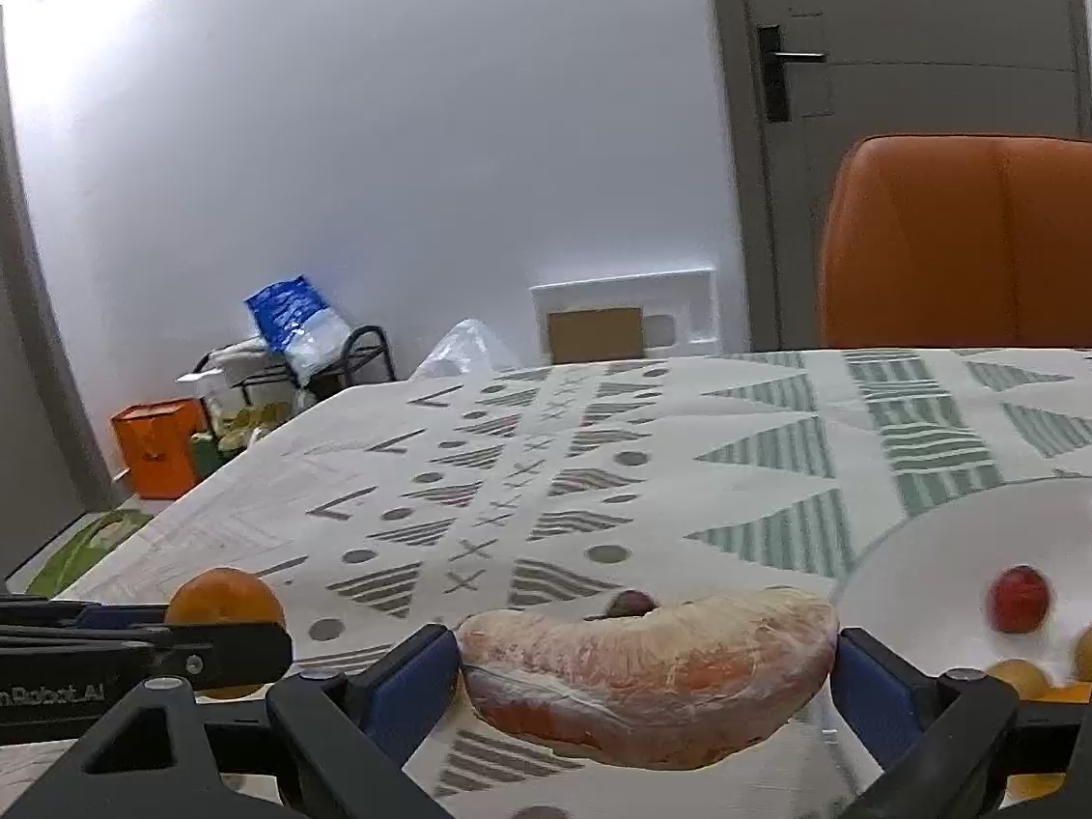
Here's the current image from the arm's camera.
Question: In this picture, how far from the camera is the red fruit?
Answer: About 224 millimeters

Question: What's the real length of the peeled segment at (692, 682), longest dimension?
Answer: About 67 millimeters

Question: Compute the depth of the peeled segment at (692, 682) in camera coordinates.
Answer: About 122 millimeters

